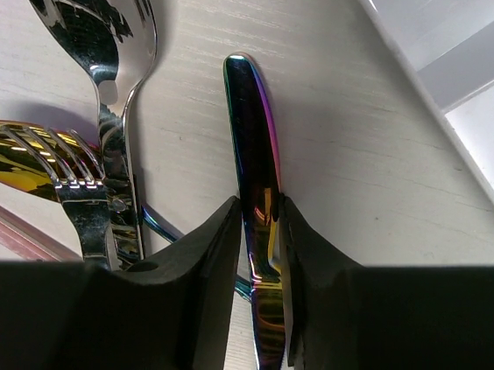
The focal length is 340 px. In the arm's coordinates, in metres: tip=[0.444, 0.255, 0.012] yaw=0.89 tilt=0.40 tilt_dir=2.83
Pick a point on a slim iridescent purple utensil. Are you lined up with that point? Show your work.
Slim iridescent purple utensil: pixel (256, 153)
Spot straight below the gripper: (260, 203)
Offset right in the image ≈ 0.000 m
Offset up in the image ≈ 0.027 m
Image right, in the arm's axes = (cos(yaw), sin(yaw)) = (cos(0.89), sin(0.89)) = (0.629, 0.777)
Image up, in the arm's axes = (-sin(yaw), cos(yaw)) = (-0.777, 0.629)
Move = offset right · image right + offset up · image up = 0.000 · (0.629, 0.777) + 0.027 · (-0.777, 0.629) = (-0.021, 0.017) m
New position = tip + move = (0.444, 0.255) + (-0.021, 0.017) = (0.423, 0.272) m
Length of the move = √((-0.021)² + 0.017²) = 0.027 m
Lined up (within 0.02 m)? 0.027 ≥ 0.02, so no
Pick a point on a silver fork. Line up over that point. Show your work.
Silver fork: pixel (81, 195)
Spot straight below the gripper: (260, 203)
Offset right in the image ≈ -0.076 m
Offset up in the image ≈ 0.004 m
Image right, in the arm's axes = (cos(yaw), sin(yaw)) = (cos(0.89), sin(0.89)) = (0.629, 0.777)
Image up, in the arm's axes = (-sin(yaw), cos(yaw)) = (-0.777, 0.629)
Move = offset right · image right + offset up · image up = -0.076 · (0.629, 0.777) + 0.004 · (-0.777, 0.629) = (-0.051, -0.057) m
New position = tip + move = (0.444, 0.255) + (-0.051, -0.057) = (0.393, 0.198) m
Length of the move = √((-0.051)² + (-0.057)²) = 0.076 m
Lined up to begin with (within 0.02 m)? 0.076 ≥ 0.02, so no
